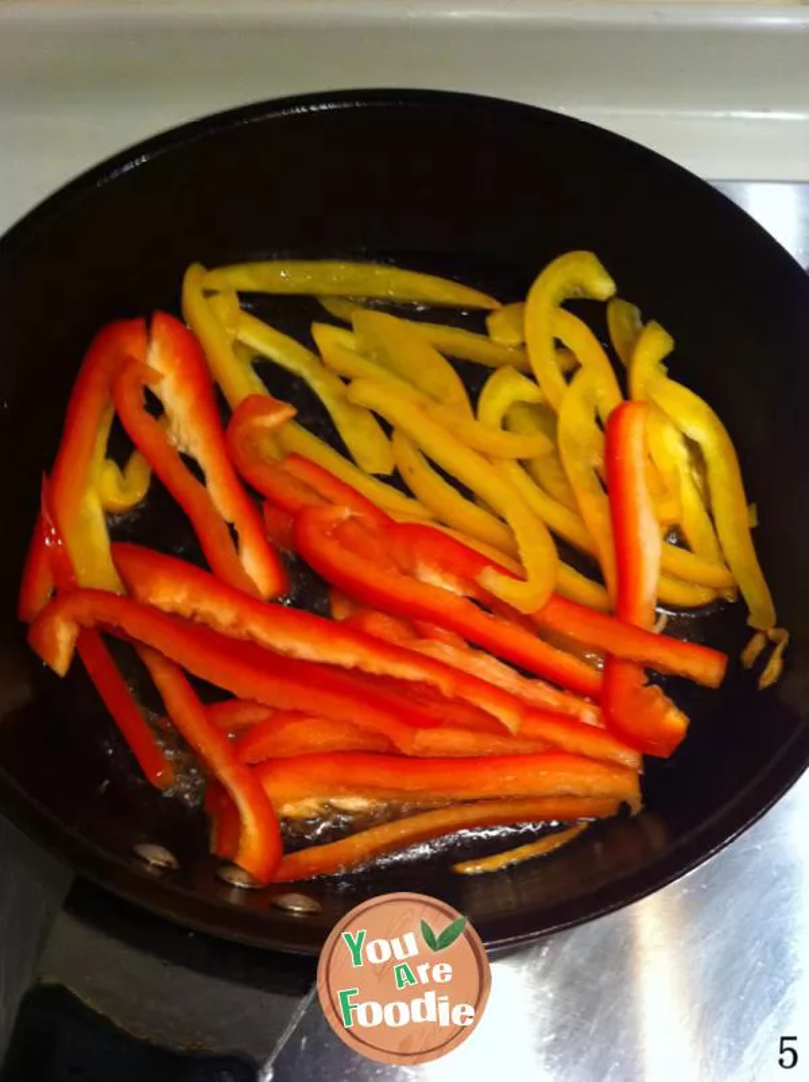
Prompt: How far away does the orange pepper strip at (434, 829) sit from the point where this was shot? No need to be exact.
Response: 39 cm

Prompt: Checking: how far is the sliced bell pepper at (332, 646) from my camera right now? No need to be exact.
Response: 40 cm

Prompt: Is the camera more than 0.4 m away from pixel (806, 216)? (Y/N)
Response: Y

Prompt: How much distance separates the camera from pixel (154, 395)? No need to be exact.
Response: 44 cm

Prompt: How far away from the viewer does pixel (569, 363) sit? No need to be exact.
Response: 45 cm

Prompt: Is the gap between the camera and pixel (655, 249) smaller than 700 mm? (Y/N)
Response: Y

